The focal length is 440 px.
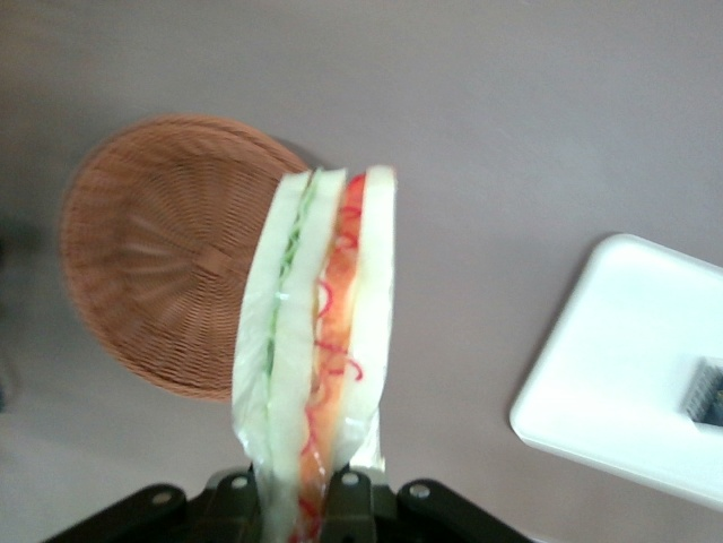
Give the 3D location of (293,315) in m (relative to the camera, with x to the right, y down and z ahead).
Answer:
(-0.022, 0.011, 0.133)

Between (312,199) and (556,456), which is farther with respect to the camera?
(556,456)

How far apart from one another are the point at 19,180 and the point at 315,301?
0.50 metres

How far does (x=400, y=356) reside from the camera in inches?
20.07

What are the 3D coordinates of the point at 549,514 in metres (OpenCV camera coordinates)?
(0.239, 0.305, 0.562)

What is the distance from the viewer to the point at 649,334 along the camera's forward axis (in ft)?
1.62

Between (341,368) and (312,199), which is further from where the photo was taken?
(312,199)

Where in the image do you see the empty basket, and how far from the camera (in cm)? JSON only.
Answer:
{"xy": [159, 255], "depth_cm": 47.6}

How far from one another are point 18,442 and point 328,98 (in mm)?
571

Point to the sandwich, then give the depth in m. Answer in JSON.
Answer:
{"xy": [322, 341], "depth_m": 0.130}

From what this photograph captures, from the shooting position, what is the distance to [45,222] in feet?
1.57

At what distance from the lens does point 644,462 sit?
538 mm

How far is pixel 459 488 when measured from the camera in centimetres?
55.5

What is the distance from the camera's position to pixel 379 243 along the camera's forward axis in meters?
0.14

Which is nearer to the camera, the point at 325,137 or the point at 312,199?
the point at 312,199

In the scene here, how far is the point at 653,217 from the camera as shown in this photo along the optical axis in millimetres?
462

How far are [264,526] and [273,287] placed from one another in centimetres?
6.7

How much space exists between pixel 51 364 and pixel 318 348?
1.782 feet

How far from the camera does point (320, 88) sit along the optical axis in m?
0.44
